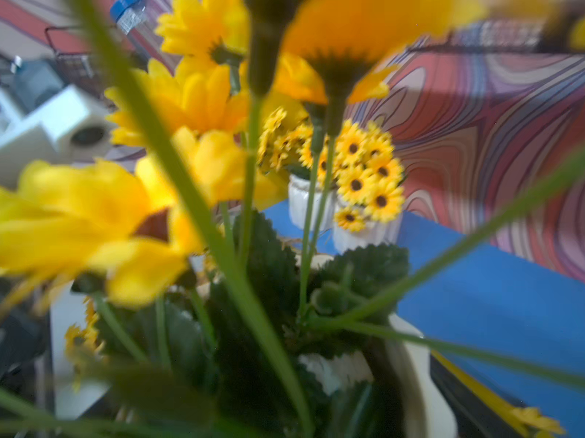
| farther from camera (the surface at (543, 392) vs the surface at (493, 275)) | the surface at (493, 275) |
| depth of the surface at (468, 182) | 528 mm |
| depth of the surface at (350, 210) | 289 mm |
